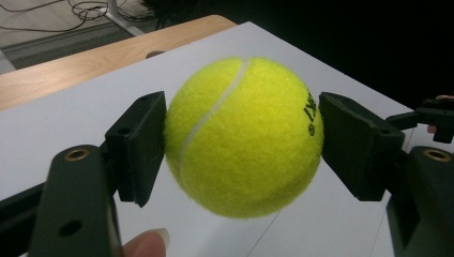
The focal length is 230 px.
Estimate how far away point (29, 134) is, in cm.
24.7
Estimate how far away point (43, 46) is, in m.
1.41
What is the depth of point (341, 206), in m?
0.26
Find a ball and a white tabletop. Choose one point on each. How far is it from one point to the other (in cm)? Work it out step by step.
Ball: pixel (243, 137), depth ≈ 8.2 cm
White tabletop: pixel (74, 107), depth ≈ 28.4 cm
Gap in the image plane ≈ 19.5 cm
Depth gap = 28.4 - 8.2 = 20.2 cm
Straight-line distance = √(gap in the image plane² + depth gap²) = √(19.5² + 20.2²) = 28.1 cm
